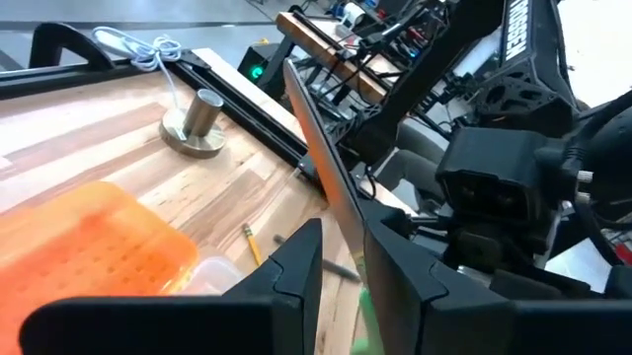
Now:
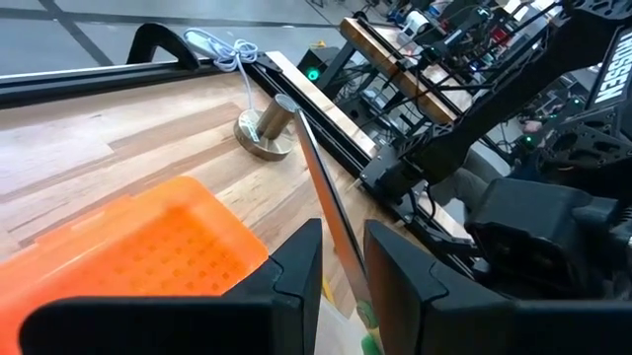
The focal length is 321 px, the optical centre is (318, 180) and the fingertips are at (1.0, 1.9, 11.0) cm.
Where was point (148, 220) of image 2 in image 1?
[57, 231]
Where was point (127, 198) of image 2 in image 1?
[28, 211]
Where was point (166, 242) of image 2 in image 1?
[80, 252]
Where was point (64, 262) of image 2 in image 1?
out of view
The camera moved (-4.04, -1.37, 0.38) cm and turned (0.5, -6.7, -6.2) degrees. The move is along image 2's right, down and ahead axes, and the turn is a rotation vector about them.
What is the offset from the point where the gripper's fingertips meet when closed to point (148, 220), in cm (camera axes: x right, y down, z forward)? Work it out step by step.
Match in image 1: (57, 231)
Lens distortion: small
Without the rotation = (57, 231) rotated by (-0.5, 6.7, 6.2) degrees = (110, 205)
Shift in x = 110 − 148 = -38 px
Pixels from centre = 110 − 318 = -208 px
Depth = (focal length × move right − pixels from centre × move ahead) ÷ shift = (321 × (-4.04) − (-208) × 0.38) ÷ (-38) = (-1296.84 − (-79.04)) ÷ (-38) = -1217.8 ÷ (-38) = 32.0 cm
Right of the camera = (x − centre x) × depth ÷ focal length = (148 − 318) × 32.0 ÷ 321 = -16.9 cm
Down from the camera = (y − centre y) × depth ÷ focal length = (220 − 180) × 32.0 ÷ 321 = 4.0 cm
Offset = (right, down, depth) − fingertips = (-16.9, 4.0, 32.0) − (1.0, 1.9, 11.0) = (-17.9, 2.1, 21.0) cm
If I closed now, would that point be between the fingertips? no
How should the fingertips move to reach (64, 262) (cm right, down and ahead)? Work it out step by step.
Match in image 1: out of view, so can't triangulate
Depth ≈ 24.7 cm
Right of the camera ≈ -19.8 cm
Down from the camera ≈ 6.5 cm
Offset = (right, down, depth) − fingertips = (-19.8, 6.5, 24.7) − (1.0, 1.9, 11.0) = (-20.8, 4.6, 13.7) cm
If I closed now, would that point be between the fingertips? no
